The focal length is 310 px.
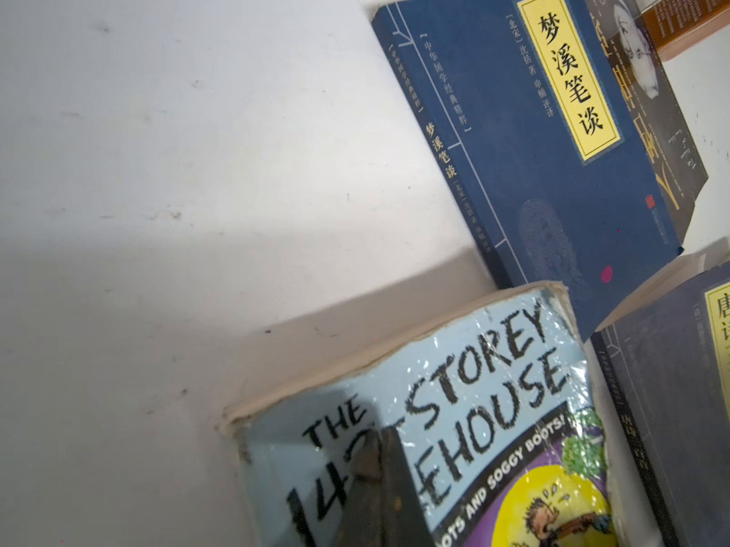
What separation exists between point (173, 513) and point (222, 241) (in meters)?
0.077

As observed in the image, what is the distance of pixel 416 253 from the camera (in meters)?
0.134

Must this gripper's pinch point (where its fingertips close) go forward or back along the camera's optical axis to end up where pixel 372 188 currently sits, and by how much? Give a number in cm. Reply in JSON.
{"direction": "forward", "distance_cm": 3.2}

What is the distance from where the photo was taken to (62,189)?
9.0 cm

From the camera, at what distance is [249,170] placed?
0.110 m

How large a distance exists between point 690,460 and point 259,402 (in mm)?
270

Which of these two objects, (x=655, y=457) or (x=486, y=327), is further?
(x=655, y=457)

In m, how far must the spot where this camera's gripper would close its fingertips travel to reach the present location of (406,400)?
0.015

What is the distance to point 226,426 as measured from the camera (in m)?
0.094

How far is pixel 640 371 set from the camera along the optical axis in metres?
0.184

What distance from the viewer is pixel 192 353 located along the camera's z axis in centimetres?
9.9

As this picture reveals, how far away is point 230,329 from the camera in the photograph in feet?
0.338

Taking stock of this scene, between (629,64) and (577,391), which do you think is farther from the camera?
(629,64)

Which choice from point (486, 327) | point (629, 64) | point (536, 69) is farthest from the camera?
point (629, 64)

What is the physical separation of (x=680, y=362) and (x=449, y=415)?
201 millimetres

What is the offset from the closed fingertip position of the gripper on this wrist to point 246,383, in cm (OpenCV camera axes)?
(-4.3, -1.5, 0.8)

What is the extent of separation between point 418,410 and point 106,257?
103 mm

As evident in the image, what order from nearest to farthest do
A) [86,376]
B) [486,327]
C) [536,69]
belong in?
1. [86,376]
2. [486,327]
3. [536,69]

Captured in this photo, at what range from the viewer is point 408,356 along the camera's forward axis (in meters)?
0.100

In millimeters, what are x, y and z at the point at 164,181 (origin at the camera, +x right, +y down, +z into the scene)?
(-64, -27, 100)

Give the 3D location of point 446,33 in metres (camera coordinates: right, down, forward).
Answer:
(0.041, -0.111, 0.148)

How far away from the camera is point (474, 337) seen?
0.110 metres

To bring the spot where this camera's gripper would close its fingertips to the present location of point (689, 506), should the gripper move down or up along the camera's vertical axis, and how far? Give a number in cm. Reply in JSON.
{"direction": "down", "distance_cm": 8.8}

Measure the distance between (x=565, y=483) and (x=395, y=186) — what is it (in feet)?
0.423

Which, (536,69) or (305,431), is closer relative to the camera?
(305,431)

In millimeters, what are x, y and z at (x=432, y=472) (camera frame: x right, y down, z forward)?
(21, 58, 96)

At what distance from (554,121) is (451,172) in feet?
0.262
